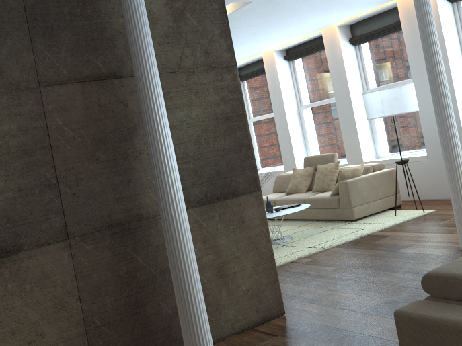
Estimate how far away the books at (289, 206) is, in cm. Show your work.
Edge pixels: (274, 209), (300, 204)
Real span: about 36.8 cm
Span in the image = sqrt((300 - 274)^2 + (209 - 204)^2) = 26 px
Focal length: about 600 px
Distance = focal length * real span / span in the image = 600 * 36.8 / 26 = 849.2 cm
